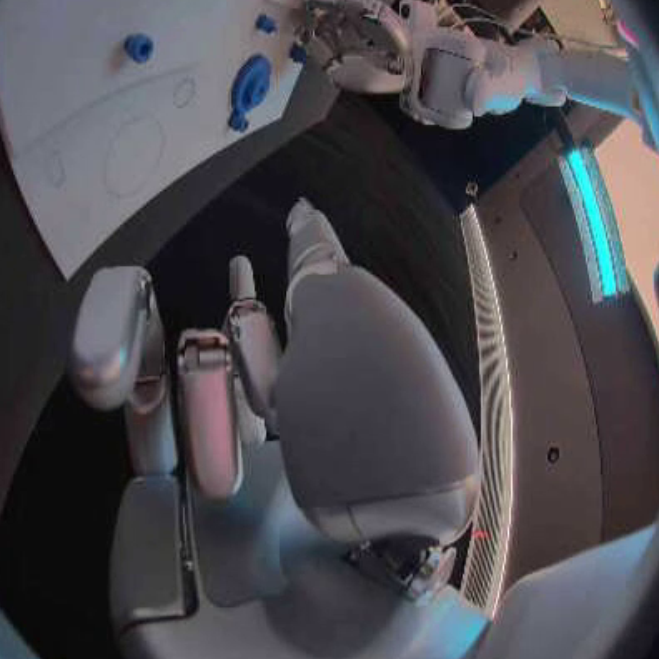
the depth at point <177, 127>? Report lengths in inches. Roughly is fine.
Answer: 5 in.
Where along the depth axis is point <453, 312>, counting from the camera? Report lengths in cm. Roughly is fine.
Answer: 149 cm.
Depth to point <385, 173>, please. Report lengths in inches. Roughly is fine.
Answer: 63 in.
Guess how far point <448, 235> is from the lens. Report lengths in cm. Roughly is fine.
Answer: 193 cm.
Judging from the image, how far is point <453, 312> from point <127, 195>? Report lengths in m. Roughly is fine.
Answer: 1.73 m.
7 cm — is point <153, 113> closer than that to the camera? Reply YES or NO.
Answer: NO.
